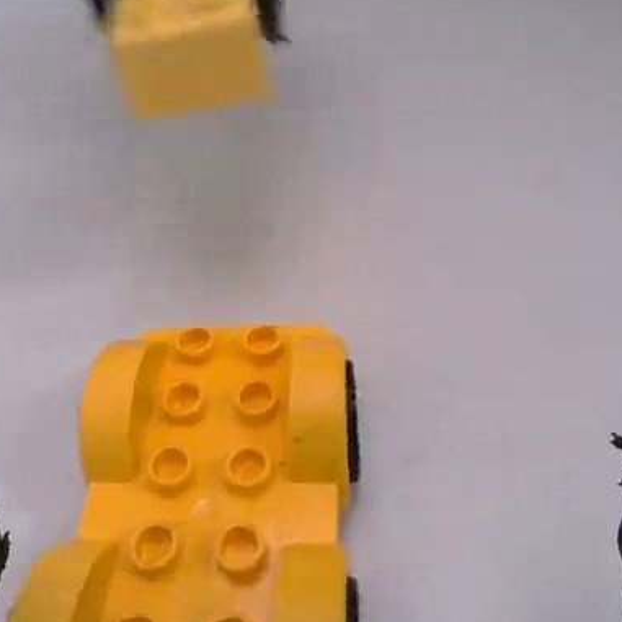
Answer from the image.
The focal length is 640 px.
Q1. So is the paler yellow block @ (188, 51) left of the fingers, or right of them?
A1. left

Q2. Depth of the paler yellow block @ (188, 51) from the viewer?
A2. approx. 12.9 centimeters

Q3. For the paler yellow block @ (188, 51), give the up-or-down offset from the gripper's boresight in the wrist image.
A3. 5.8 centimeters up

